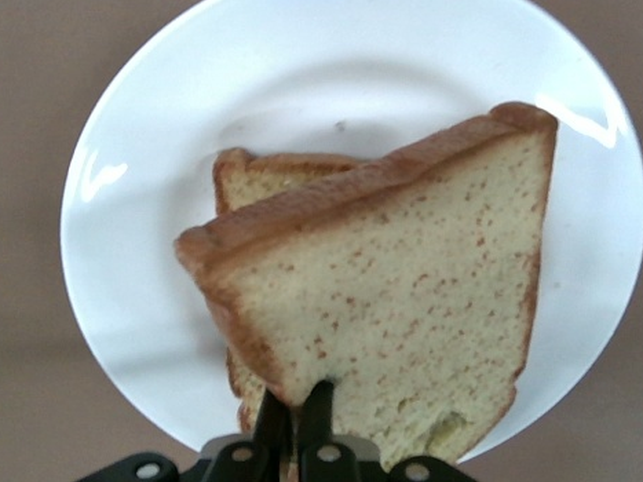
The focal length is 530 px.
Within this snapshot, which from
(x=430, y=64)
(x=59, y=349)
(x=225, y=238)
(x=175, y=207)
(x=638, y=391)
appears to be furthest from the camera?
(x=638, y=391)

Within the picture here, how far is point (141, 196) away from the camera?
205 millimetres

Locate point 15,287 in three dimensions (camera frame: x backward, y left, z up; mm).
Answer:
(-243, 138, -21)

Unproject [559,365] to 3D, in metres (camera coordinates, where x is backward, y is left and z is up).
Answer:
(-0.237, -0.107, -0.056)

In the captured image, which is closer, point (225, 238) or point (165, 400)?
point (225, 238)

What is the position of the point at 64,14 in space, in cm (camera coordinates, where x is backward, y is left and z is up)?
(-19.7, 9.6, 8.4)

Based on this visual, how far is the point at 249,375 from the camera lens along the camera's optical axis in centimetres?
16.6

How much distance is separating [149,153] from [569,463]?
0.279 metres

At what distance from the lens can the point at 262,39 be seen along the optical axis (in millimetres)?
180

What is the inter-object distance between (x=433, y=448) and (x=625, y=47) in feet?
0.575

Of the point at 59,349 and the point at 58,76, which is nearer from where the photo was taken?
the point at 58,76

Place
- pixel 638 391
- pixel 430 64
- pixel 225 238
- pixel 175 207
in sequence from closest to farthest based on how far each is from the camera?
pixel 225 238 < pixel 430 64 < pixel 175 207 < pixel 638 391

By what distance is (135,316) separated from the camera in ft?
0.723

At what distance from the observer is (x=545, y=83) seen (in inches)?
7.39

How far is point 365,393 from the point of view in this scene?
158 millimetres

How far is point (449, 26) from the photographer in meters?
0.180

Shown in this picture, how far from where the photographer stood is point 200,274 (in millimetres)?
121

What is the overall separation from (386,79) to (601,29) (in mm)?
91

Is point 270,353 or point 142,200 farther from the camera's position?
point 142,200

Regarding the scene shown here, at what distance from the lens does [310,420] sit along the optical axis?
0.138 metres

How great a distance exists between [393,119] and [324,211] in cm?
9.6

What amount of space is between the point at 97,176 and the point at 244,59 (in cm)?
6.8

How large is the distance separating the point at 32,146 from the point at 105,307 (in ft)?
0.236
